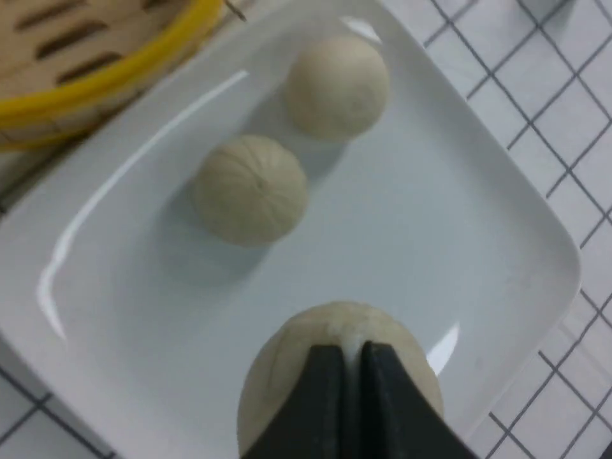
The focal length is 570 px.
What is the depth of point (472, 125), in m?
0.33
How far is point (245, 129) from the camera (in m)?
0.29
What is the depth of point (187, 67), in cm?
27.3
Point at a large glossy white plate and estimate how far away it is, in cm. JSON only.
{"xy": [430, 238], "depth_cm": 32.1}
